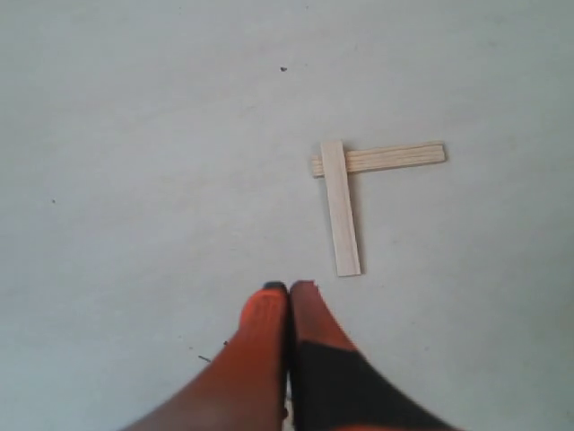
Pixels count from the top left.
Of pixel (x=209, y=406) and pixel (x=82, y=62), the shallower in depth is pixel (x=209, y=406).
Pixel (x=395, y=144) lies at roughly 38.5 centimeters from the camera.
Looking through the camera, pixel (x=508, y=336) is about 33.1 centimeters away.
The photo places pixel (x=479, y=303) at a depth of 33.8 centimeters.
